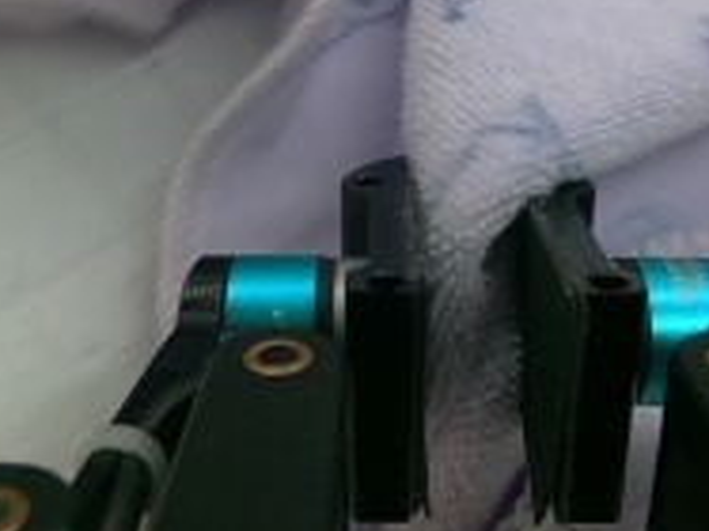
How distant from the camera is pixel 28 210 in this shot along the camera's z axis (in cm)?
12.4

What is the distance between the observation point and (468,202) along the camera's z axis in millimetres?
96

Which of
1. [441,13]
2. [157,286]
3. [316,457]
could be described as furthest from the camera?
[157,286]

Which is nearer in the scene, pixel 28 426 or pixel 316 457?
pixel 316 457

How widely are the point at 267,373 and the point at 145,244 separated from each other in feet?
0.20

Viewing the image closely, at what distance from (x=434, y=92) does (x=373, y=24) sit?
0.103 ft

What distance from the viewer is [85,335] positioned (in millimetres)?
117

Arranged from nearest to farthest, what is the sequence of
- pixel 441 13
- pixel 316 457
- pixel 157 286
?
pixel 316 457 < pixel 441 13 < pixel 157 286

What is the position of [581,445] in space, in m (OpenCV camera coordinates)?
(0.022, 0.017, 0.080)

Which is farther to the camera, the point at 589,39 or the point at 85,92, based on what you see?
the point at 85,92

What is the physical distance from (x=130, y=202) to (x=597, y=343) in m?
0.08

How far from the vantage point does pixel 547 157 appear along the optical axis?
0.317 feet

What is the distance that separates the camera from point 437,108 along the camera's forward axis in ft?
0.32

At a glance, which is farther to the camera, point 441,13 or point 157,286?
point 157,286

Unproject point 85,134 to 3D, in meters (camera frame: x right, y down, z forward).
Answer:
(-0.043, -0.021, 0.131)

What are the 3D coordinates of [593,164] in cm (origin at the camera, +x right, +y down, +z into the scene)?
(3.0, -1.3, 10.2)

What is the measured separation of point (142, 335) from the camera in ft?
0.39

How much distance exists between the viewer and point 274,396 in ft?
0.22

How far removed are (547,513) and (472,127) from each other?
0.144ft

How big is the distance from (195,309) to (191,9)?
0.08 metres

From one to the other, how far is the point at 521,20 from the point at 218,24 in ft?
0.20

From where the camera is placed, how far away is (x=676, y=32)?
0.362 feet

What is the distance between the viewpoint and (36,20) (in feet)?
0.45
